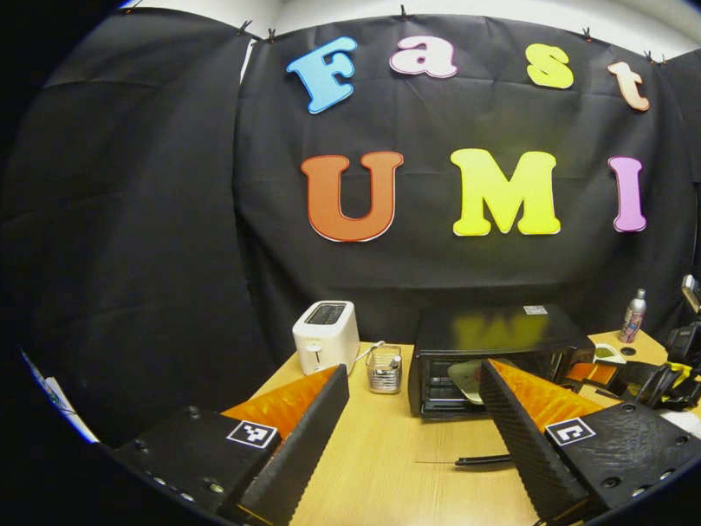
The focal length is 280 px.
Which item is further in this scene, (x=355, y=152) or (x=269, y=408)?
(x=355, y=152)

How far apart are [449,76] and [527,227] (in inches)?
22.81

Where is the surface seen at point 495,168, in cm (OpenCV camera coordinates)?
(38.8, -30.0, 64.5)

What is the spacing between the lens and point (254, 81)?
717 millimetres

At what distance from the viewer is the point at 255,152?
75.9 cm

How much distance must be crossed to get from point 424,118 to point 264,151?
489 mm

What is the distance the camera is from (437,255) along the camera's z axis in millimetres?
720

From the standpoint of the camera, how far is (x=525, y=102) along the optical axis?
57.5 centimetres

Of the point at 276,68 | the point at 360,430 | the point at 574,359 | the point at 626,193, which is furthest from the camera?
the point at 276,68

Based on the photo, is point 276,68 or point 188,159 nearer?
point 188,159

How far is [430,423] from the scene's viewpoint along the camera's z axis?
1.395ft

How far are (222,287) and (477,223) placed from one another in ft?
2.50

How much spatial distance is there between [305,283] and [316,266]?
0.07 meters

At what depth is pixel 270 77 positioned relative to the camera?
724 mm

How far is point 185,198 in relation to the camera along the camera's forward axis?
0.65m

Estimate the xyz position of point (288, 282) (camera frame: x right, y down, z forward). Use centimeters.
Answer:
(-19.7, 7.1, 86.4)

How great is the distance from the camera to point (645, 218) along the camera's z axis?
479 mm

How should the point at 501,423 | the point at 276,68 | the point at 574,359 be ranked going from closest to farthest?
the point at 501,423
the point at 574,359
the point at 276,68

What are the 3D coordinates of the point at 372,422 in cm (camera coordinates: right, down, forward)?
(2.1, 34.8, 45.3)

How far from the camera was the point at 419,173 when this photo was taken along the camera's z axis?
710 mm

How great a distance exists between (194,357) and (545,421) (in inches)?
33.77

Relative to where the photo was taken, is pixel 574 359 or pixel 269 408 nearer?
pixel 269 408

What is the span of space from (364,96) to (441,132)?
0.890 feet
